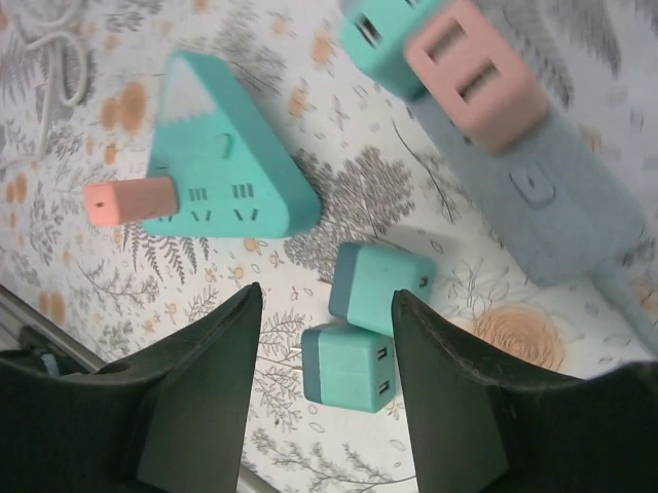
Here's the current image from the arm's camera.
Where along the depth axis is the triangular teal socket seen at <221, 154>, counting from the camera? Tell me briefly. It's 9.4 inches away.
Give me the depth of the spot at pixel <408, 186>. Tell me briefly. Roughly 8.5 inches.
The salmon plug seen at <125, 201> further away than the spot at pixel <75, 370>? No
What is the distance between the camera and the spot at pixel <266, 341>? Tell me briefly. Maybe 11.0 inches.
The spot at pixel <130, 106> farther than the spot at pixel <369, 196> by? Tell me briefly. My estimate is 5.6 inches.
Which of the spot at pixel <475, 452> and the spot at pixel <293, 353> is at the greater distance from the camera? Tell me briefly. The spot at pixel <293, 353> is deeper.
